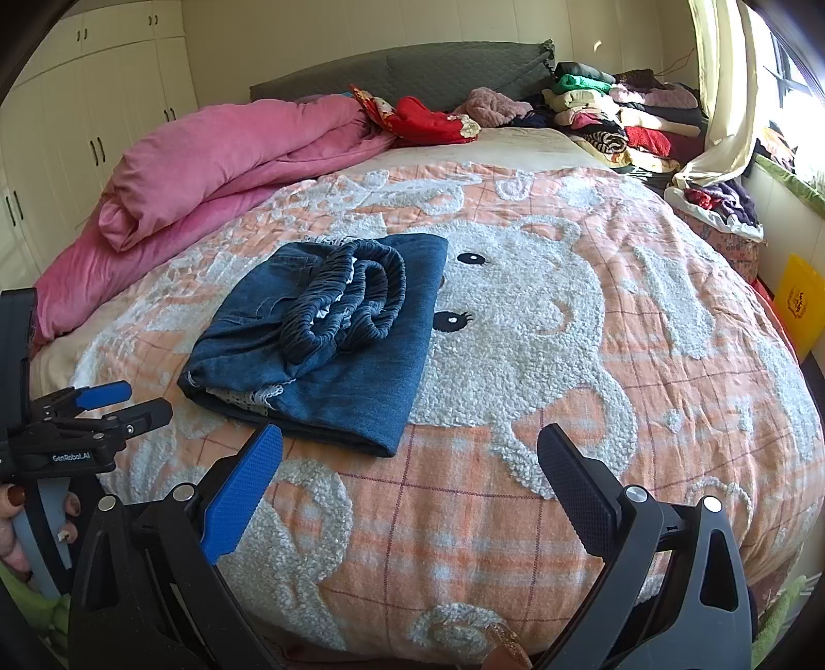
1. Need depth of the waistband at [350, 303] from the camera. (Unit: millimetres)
The waistband at [350, 303] appears at a camera distance of 216 mm.
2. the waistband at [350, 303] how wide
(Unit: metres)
To fit around the waistband at [350, 303], the fingers should spread 0.065 m.
